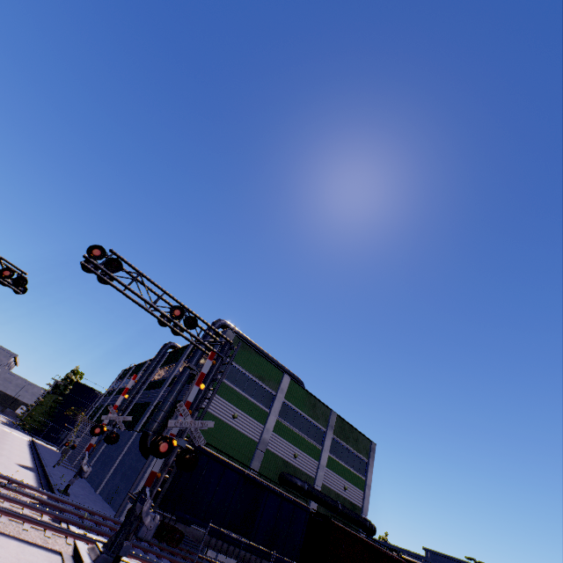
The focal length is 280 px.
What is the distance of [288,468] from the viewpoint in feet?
87.8

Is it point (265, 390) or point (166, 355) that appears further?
point (166, 355)

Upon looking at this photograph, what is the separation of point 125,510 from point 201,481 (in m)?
5.90

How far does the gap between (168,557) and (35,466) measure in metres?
18.7

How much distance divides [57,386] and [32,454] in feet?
127

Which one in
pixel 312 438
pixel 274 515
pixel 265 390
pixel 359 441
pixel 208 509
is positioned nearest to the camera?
pixel 208 509

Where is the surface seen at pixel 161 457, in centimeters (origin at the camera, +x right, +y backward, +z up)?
(-437, -1023, -641)

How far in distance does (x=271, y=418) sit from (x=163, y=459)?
1818cm

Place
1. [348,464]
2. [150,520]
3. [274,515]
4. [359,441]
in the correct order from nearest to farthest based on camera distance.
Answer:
[150,520], [274,515], [348,464], [359,441]

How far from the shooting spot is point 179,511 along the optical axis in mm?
15750

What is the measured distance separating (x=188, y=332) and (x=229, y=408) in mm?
14337

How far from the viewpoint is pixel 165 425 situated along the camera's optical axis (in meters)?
22.9

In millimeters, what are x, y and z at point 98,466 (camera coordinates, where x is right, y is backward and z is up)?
(-18213, -27953, -18388)

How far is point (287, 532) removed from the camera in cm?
1938

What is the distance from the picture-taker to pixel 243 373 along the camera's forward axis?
27016 millimetres

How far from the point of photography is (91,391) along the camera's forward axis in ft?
217

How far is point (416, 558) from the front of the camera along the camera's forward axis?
210ft

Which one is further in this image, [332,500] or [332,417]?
[332,417]

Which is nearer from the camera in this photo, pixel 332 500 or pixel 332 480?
pixel 332 500

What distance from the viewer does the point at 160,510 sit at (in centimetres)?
1525

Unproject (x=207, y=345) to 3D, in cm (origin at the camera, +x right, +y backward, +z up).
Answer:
(-368, -1395, -316)

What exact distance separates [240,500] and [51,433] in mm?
62277

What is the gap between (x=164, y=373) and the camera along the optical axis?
34.0 meters
